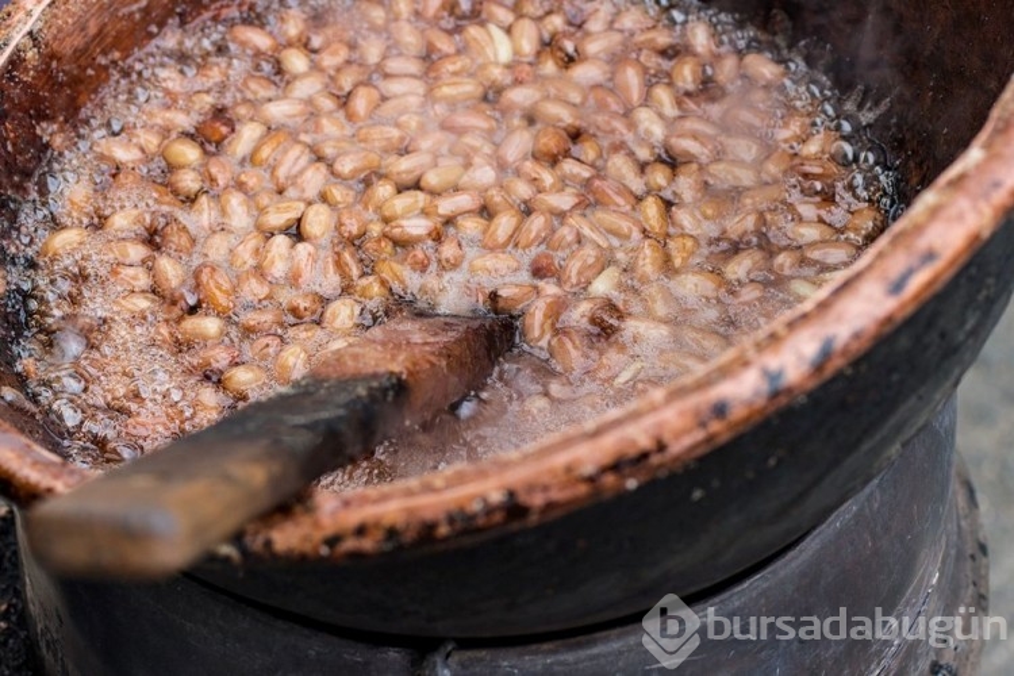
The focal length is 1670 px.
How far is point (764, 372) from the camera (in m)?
0.509
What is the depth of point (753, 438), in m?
0.521
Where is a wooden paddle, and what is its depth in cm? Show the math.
Pixel: (262, 450)
Opposite edges: (43, 564), (510, 325)
Size in the image = sqrt((510 - 43)^2 + (564 - 325)^2) = 525 px
True size: about 16.0 cm
Depth = focal length * true size / size in the image = 1670 * 16.0 / 525 = 50.9 cm
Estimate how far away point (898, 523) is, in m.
0.755
